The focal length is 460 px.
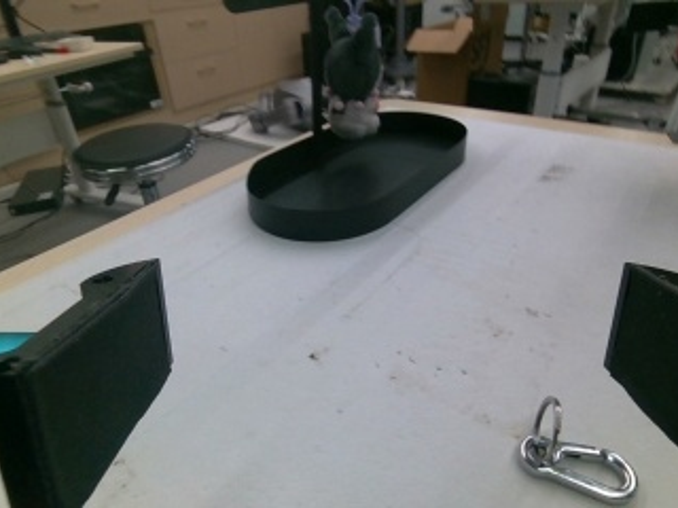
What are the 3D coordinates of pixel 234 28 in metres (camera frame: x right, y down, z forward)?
(-0.666, -1.432, 2.906)

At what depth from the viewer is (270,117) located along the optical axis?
2.537 meters

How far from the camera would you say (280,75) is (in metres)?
3.340

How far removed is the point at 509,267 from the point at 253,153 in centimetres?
221.6

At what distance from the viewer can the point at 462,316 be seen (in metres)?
0.301

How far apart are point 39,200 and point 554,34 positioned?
224.5 cm

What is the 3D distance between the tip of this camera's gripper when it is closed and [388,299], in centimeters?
21.0

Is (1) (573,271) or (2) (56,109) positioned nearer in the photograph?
(1) (573,271)

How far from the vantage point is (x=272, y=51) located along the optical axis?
3.204m

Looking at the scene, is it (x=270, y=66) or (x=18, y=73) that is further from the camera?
(x=270, y=66)

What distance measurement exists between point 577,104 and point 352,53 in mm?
2470

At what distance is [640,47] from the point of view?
2.993 meters

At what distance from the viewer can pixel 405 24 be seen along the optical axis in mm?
3404

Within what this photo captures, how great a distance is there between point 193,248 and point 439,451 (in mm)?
262

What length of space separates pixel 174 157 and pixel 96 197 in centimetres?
97.8

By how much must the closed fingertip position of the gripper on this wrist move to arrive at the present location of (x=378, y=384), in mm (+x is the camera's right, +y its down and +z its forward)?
(12, 66, 144)

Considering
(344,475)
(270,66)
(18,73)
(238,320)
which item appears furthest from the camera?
(270,66)

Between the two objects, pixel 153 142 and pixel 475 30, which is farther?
pixel 475 30

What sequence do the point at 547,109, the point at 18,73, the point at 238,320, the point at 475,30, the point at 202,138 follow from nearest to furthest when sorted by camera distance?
the point at 238,320 → the point at 18,73 → the point at 547,109 → the point at 475,30 → the point at 202,138

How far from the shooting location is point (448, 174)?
486mm

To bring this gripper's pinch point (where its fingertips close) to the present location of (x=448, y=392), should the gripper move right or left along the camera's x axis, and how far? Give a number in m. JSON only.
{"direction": "right", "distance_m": 0.049}

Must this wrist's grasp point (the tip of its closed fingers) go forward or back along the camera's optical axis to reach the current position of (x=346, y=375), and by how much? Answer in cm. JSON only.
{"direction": "forward", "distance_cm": 15.1}

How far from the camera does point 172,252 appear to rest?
0.390m

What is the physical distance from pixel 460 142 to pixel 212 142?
2310 mm

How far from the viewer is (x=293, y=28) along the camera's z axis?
3278 millimetres

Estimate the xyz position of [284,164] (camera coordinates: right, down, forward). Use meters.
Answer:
(-0.058, -0.096, 0.493)

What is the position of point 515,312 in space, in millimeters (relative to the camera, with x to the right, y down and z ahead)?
(116, 38, 302)
